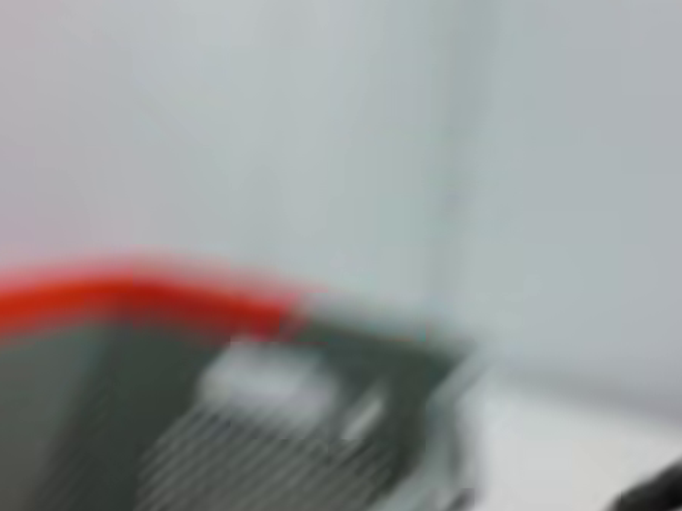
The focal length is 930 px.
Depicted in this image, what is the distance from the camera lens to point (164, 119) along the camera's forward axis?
23.17 inches

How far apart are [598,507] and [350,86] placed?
0.387m

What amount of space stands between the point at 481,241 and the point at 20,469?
0.641 m

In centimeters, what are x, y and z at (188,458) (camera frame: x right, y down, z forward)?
(-9.2, 12.2, 56.2)

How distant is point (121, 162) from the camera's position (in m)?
0.564

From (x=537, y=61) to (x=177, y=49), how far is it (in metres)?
0.515

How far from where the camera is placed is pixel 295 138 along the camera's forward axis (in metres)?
0.722

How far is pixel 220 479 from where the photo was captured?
21.81 inches

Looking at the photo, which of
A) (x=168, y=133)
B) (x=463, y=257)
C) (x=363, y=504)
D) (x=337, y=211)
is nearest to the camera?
(x=363, y=504)

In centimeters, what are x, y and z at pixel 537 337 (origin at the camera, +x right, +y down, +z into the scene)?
(21.7, 9.1, 103.6)

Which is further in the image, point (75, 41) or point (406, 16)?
point (406, 16)

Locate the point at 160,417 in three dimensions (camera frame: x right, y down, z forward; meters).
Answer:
(-0.109, 0.098, 0.564)

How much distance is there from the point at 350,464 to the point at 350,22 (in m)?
0.392

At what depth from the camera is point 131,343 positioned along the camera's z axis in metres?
0.557

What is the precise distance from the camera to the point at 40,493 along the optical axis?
1.752ft

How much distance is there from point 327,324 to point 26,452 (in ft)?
0.598

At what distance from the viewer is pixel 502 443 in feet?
2.710

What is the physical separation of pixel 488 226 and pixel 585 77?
0.626 feet

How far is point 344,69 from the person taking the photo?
762 mm

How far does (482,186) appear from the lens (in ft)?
3.410

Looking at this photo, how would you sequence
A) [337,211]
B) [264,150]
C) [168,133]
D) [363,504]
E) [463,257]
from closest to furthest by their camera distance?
1. [363,504]
2. [168,133]
3. [264,150]
4. [337,211]
5. [463,257]

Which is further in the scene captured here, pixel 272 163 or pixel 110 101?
pixel 272 163

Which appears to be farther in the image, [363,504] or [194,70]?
[194,70]
